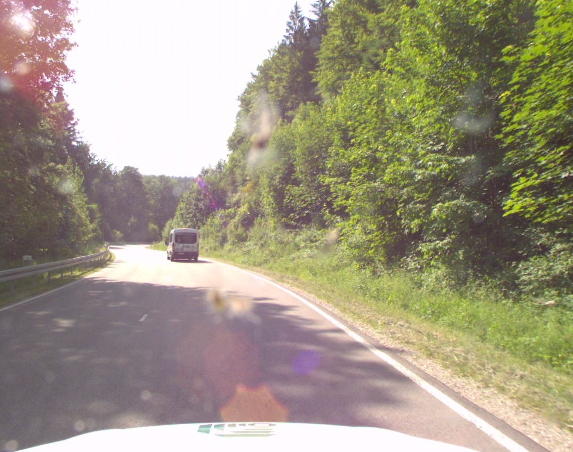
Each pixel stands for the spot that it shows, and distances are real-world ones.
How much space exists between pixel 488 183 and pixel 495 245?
1.69 m

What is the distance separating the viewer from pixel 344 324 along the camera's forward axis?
29.3 ft

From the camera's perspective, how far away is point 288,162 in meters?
38.7

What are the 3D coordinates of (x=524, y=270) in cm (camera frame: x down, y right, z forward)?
(88, 456, 1007)

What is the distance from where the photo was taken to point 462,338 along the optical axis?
27.3ft

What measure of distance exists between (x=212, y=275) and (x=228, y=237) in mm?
32433

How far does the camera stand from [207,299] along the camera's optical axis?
12718 millimetres

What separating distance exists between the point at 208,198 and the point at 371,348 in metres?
68.2

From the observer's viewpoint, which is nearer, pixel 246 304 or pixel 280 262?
pixel 246 304

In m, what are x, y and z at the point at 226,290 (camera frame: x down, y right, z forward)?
(1.97, -1.90, 14.82)

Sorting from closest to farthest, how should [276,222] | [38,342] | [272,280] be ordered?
[38,342] → [272,280] → [276,222]

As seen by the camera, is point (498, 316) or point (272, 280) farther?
point (272, 280)

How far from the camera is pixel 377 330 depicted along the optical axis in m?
8.26

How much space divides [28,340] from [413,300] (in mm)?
8629

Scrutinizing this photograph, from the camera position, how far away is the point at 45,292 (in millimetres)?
14710

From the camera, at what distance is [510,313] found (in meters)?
9.70

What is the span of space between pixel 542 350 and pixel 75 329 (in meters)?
7.48

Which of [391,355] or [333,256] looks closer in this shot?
[391,355]

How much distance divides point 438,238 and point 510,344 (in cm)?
577

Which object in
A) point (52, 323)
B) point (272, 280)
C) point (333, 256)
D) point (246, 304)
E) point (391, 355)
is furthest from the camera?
point (333, 256)

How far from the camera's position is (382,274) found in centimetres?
1497

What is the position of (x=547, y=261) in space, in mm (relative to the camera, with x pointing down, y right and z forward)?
(685, 4926, 10024)

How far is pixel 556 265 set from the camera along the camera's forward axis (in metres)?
9.87
